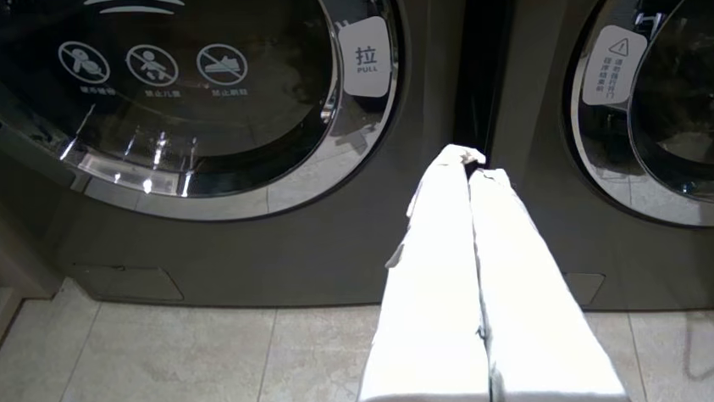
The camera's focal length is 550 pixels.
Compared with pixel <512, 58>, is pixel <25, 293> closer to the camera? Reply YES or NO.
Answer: NO
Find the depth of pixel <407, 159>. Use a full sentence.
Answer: Along the camera's viewing axis, pixel <407, 159> is 743 millimetres out.
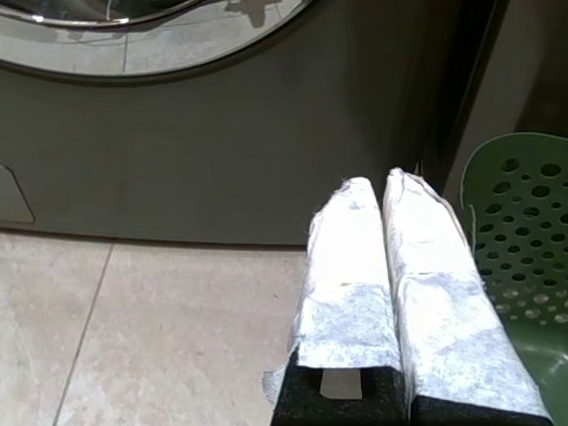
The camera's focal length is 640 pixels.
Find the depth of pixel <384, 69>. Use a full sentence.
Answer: Along the camera's viewing axis, pixel <384, 69> is 606 millimetres out.
